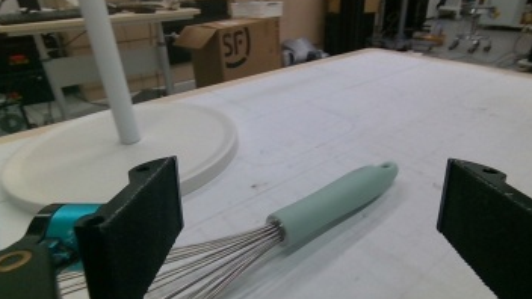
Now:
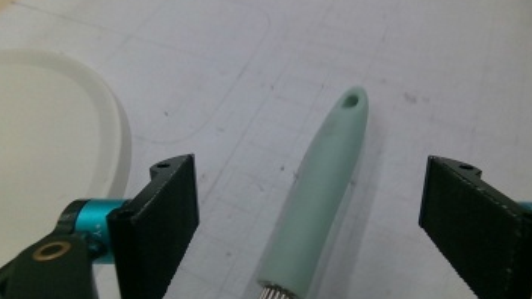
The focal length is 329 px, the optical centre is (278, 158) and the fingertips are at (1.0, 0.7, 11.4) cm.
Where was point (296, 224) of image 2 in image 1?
[307, 200]
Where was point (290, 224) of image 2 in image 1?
[303, 200]
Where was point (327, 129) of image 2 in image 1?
[358, 170]
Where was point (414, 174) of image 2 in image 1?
[416, 225]
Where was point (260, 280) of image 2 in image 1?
[269, 217]
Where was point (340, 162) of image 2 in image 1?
[356, 188]
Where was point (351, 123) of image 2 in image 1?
[378, 173]
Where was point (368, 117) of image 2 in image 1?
[394, 180]
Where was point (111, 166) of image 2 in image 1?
[215, 160]
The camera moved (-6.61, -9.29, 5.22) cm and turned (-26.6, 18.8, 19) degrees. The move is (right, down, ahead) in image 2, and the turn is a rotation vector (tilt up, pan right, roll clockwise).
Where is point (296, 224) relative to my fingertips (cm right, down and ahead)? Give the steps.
In image 1: (307, 200)
Lens distortion: small
Without the rotation = (307, 200) rotated by (26.6, -18.8, -19) degrees = (182, 50)
Disparity in y = 50 - 224 = -174 px
Pixels from centre = 50 - 158 = -108 px
Depth = (focal length * move down - pixels from centre * move ahead) / disparity = (329 * (-9.29) - (-108) * 5.22) / (-174) = (-3056.41 - (-563.76)) / (-174) = -2492.65 / (-174) = 14.3 cm
Right of the camera = (x - centre x) * depth / focal length = (296 - 278) * 14.3 / 329 = 0.8 cm
Down from the camera = (y - centre y) * depth / focal length = (224 - 158) * 14.3 / 329 = 2.9 cm
Offset = (right, down, depth) - fingertips = (0.8, 2.9, 14.3) - (1.0, 0.7, 11.4) = (-0.2, 2.2, 2.9) cm
Would the fingertips close on that exact spot? no
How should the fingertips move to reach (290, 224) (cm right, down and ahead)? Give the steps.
In image 1: (303, 200)
Lens distortion: small
Without the rotation = (303, 200) rotated by (26.6, -18.8, -19) degrees = (178, 51)
Disparity in y = 51 - 224 = -173 px
Pixels from centre = 51 - 158 = -107 px
Depth = (focal length * move down - pixels from centre * move ahead) / disparity = (329 * (-9.29) - (-107) * 5.22) / (-173) = (-3056.41 - (-558.54)) / (-173) = -2497.87 / (-173) = 14.4 cm
Right of the camera = (x - centre x) * depth / focal length = (290 - 278) * 14.4 / 329 = 0.5 cm
Down from the camera = (y - centre y) * depth / focal length = (224 - 158) * 14.4 / 329 = 2.9 cm
Offset = (right, down, depth) - fingertips = (0.5, 2.9, 14.4) - (1.0, 0.7, 11.4) = (-0.5, 2.2, 3.0) cm
Would the fingertips close on that exact spot? no
